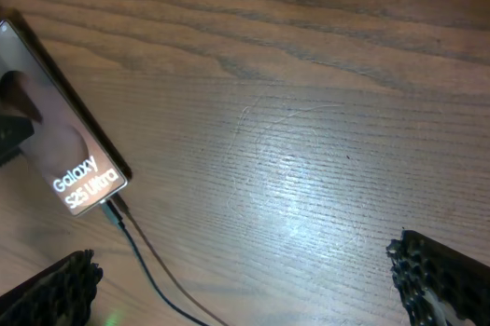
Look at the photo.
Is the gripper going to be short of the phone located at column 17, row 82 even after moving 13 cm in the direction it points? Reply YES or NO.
YES.

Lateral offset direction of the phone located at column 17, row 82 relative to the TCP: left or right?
Left.

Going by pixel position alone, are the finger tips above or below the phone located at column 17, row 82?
Below.

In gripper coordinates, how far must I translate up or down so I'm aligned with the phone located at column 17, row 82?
2.2 cm up.

